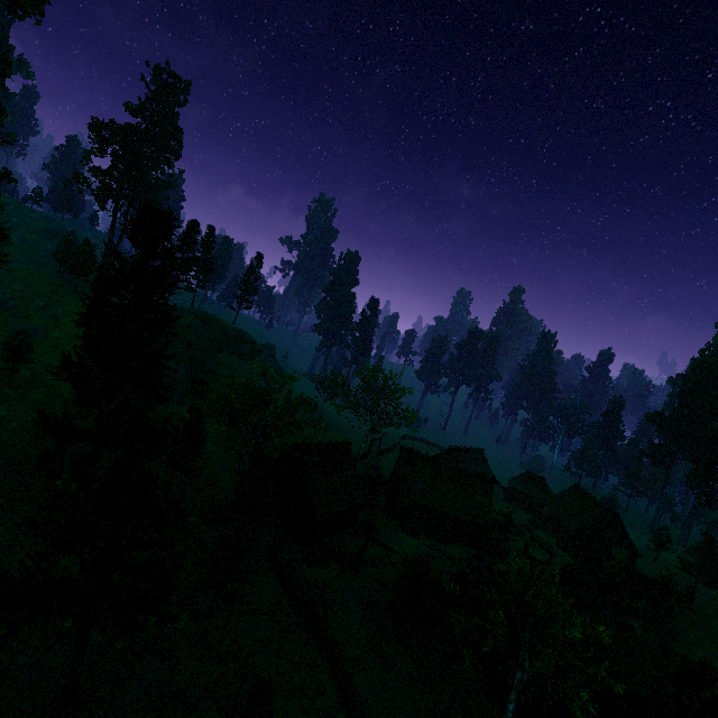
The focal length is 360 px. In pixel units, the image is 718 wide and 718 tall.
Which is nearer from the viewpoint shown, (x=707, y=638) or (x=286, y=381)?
(x=286, y=381)

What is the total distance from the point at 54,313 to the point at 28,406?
66.7ft

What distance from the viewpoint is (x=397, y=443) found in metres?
76.7

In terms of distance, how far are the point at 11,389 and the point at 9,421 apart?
5.03 meters

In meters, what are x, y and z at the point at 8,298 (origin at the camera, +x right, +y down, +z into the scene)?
(-48.86, -8.36, 50.03)

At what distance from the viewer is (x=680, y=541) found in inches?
2621

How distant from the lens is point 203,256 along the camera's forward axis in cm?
6956

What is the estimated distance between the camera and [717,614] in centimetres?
4409

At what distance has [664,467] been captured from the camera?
71875 millimetres

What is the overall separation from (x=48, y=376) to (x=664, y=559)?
314 ft

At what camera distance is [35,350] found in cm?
4644

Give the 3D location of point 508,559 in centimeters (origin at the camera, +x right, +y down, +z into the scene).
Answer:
(950, 1270, 2277)

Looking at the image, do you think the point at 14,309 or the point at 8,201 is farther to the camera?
the point at 8,201

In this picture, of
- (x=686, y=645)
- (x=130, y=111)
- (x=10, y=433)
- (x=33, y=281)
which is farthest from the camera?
(x=130, y=111)

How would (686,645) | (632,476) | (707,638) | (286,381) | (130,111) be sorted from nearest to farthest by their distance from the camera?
1. (286,381)
2. (686,645)
3. (707,638)
4. (130,111)
5. (632,476)

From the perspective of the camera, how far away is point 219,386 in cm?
5566

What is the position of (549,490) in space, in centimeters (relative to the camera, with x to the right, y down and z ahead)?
(3532, 2449, 6669)

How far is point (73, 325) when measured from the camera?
2005 inches

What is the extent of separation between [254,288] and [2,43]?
72.6 m

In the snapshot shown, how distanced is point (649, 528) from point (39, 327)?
4362 inches

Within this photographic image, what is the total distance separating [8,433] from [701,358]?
348 feet

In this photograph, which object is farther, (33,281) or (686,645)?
(33,281)

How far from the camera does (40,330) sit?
160 feet
